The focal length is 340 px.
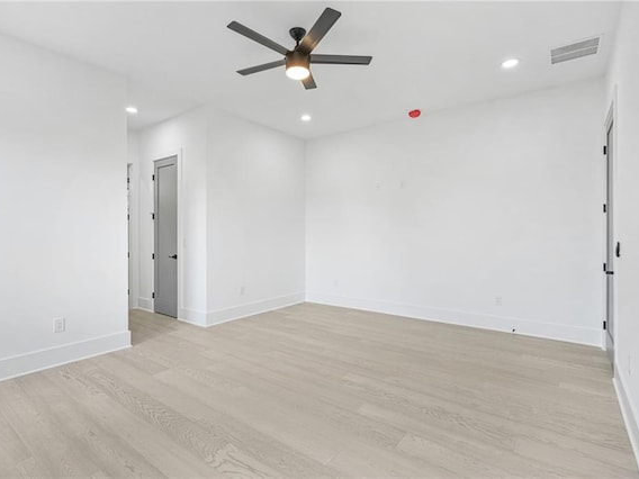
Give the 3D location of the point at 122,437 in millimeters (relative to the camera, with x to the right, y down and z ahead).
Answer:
(-1206, 1211, 2030)

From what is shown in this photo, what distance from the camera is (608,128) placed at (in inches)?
136

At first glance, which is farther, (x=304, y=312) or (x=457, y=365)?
(x=304, y=312)

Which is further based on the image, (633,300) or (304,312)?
(304,312)

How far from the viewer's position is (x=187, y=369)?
10.1 feet

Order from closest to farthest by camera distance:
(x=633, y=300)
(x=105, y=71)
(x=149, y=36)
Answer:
(x=633, y=300) → (x=149, y=36) → (x=105, y=71)

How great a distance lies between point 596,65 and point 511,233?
190cm

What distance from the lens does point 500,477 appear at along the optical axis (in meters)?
1.75

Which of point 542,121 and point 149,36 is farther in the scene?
point 542,121

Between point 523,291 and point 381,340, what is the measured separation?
1863 mm

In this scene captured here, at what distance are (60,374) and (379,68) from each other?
4.16 meters

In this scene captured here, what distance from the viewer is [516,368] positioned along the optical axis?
3160mm

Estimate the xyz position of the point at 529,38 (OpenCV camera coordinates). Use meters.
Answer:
(1.81, -1.74, 2.95)

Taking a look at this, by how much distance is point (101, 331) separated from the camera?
11.2ft

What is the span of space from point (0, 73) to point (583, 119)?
570 centimetres

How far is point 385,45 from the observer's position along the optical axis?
9.95 ft

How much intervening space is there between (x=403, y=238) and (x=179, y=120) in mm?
3695

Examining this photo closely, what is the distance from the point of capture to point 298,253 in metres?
6.09

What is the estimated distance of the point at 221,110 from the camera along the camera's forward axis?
4.65 meters

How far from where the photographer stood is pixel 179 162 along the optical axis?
478 cm

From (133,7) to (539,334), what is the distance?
204 inches

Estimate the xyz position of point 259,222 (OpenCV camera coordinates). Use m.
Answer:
(-0.96, -0.28, 5.31)

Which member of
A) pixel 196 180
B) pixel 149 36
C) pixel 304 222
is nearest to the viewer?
pixel 149 36
